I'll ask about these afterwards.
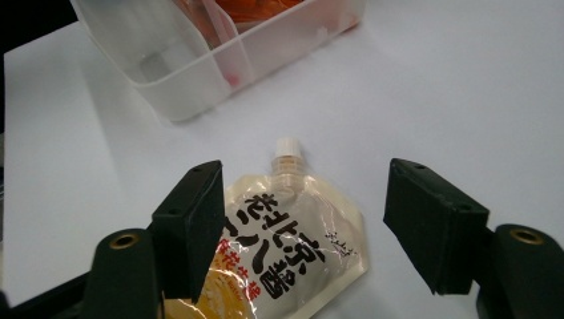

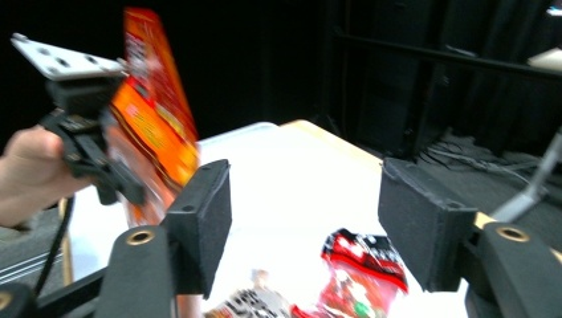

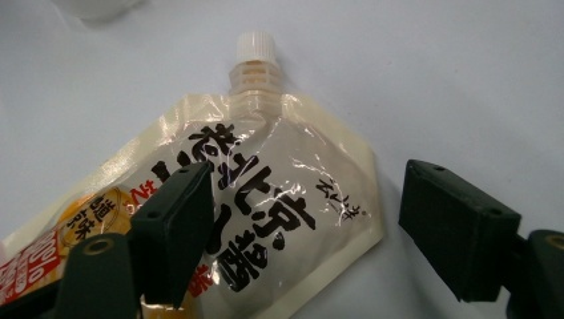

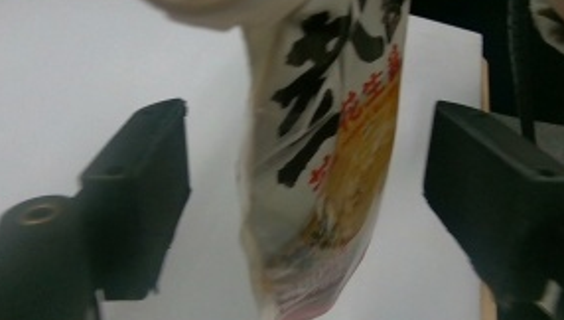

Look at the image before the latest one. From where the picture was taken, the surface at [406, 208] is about 92 mm away.
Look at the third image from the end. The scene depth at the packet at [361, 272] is 351 mm.
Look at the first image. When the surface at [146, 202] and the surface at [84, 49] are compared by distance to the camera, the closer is the surface at [146, 202].
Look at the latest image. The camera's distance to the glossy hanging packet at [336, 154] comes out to 108 mm.
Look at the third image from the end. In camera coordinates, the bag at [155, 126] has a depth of 182 mm.
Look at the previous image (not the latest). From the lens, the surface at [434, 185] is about 73 mm away.
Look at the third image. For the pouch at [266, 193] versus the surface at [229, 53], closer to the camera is the pouch at [266, 193].
